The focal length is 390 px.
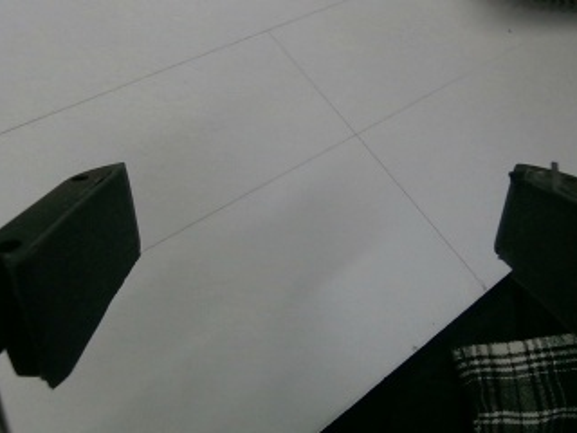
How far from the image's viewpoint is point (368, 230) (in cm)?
20.0

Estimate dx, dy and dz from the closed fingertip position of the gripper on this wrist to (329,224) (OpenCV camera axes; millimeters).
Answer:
(15, 9, 91)

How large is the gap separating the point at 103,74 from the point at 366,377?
0.686 ft

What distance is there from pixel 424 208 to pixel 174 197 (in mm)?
131

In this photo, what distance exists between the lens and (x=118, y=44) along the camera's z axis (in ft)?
0.75

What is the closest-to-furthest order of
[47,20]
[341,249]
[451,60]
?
[341,249], [47,20], [451,60]

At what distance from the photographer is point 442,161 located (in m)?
0.22

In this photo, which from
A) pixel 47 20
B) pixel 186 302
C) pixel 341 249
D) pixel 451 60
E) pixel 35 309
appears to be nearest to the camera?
pixel 35 309

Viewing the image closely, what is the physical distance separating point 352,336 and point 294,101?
0.13 metres

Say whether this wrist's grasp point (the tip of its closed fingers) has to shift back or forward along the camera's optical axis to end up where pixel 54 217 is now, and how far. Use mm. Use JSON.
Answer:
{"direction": "back", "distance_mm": 40}

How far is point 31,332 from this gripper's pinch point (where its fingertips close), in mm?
69

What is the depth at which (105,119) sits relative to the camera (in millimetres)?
207

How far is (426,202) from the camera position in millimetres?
211

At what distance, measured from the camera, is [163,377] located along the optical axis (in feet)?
0.53

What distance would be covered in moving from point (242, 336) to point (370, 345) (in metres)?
0.06

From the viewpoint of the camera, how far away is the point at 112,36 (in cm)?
23.1

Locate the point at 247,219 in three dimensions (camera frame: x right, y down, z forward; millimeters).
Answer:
(-20, 1, 194)

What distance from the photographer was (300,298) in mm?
181

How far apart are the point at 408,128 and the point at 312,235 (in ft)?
0.30

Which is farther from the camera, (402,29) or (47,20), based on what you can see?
(402,29)

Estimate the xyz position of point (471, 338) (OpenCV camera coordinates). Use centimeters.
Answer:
(8.8, 5.9, 18.6)

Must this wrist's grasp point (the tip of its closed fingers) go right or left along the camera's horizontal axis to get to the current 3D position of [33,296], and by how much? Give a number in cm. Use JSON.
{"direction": "left", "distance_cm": 4.5}

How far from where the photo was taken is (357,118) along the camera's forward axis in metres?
0.23

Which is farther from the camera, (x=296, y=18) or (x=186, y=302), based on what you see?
(x=296, y=18)

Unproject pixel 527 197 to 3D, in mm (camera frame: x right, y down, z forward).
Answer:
(52, -4, 85)

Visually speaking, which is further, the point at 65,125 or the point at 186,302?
the point at 65,125

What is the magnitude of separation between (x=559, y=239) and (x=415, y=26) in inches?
9.31
